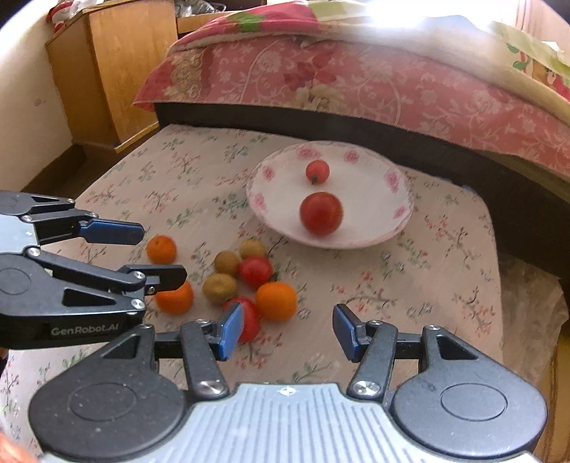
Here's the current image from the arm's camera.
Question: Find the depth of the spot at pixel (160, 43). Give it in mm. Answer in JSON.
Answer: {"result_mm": 634}

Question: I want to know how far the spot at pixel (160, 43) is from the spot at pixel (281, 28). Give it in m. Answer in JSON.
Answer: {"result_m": 0.679}

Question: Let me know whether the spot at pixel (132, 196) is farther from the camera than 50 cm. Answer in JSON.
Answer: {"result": false}

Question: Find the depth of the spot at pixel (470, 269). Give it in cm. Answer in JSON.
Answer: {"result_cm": 23.3}

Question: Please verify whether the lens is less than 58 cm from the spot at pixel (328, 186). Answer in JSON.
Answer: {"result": true}

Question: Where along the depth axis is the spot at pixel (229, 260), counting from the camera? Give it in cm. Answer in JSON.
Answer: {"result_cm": 23.2}

